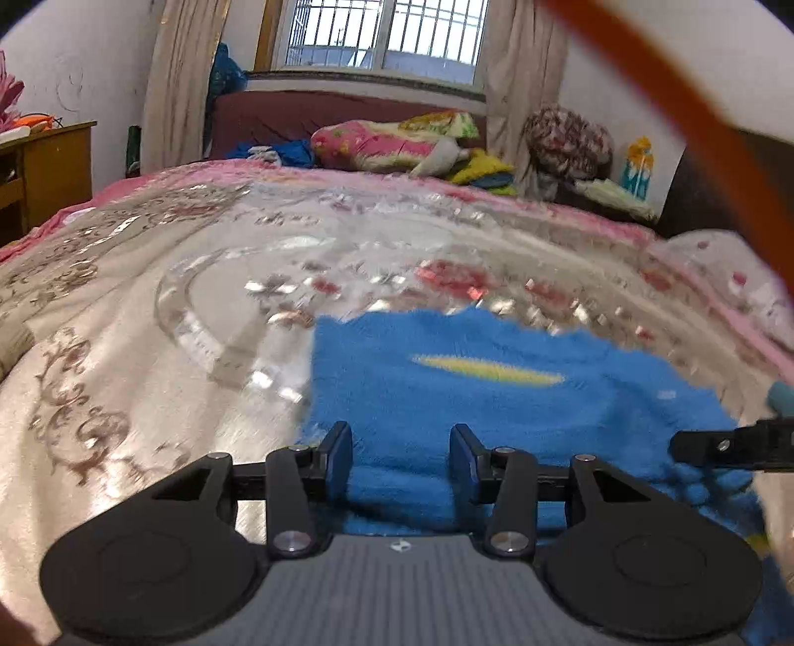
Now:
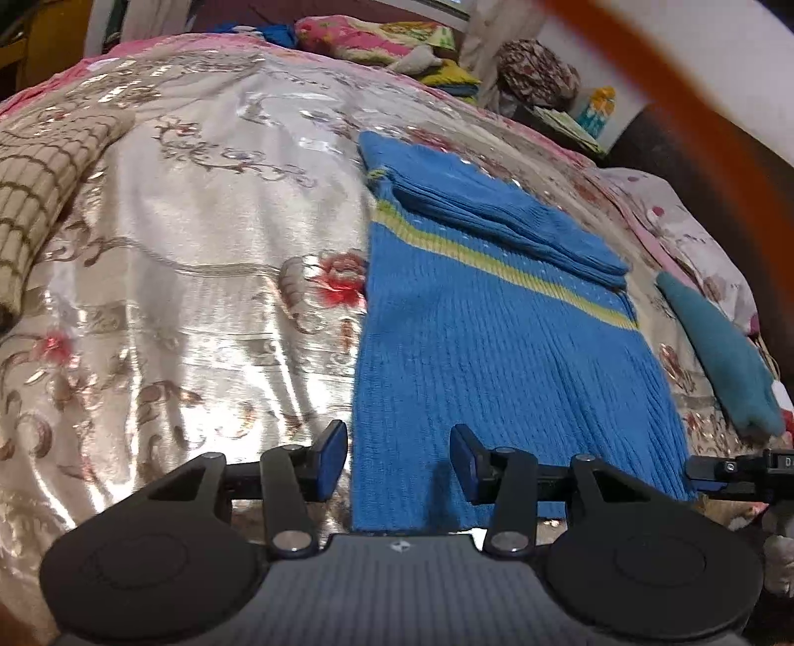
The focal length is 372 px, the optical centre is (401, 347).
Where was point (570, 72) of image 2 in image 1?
[601, 132]
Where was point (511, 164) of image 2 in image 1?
[568, 279]
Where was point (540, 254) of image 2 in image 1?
hidden
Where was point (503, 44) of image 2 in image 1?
[527, 119]
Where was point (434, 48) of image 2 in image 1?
[458, 140]
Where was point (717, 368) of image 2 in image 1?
out of view
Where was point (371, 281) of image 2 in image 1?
out of view
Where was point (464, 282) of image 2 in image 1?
out of view
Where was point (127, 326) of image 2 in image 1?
out of view
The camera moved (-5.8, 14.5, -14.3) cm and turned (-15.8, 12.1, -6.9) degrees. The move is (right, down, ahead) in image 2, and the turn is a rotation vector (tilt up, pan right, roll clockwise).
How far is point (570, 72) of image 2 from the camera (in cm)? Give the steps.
Match in image 1: (601, 132)
Lens distortion: too large to triangulate
Depth ≈ 150.3 cm
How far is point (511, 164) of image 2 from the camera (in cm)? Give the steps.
Match in image 1: (568, 279)
Lens distortion: too large to triangulate
Depth ≈ 65.1 cm
